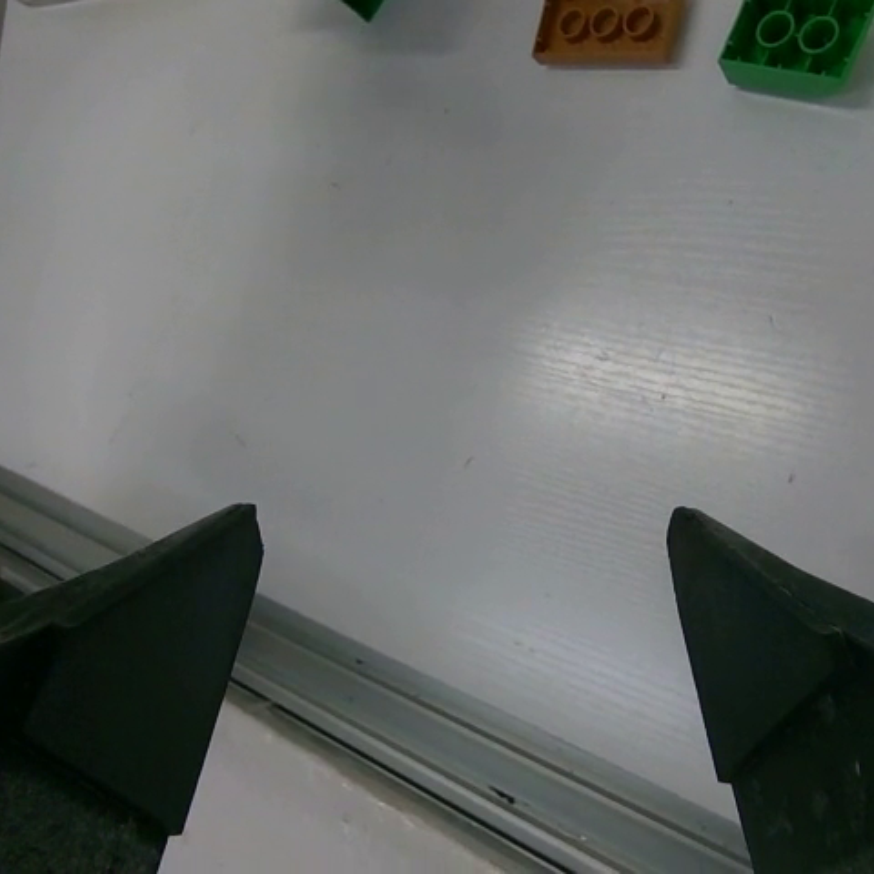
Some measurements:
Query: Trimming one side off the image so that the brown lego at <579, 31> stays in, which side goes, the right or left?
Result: left
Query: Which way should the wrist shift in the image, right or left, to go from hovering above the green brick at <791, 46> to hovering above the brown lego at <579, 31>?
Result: left
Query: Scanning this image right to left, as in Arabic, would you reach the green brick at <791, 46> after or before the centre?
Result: before
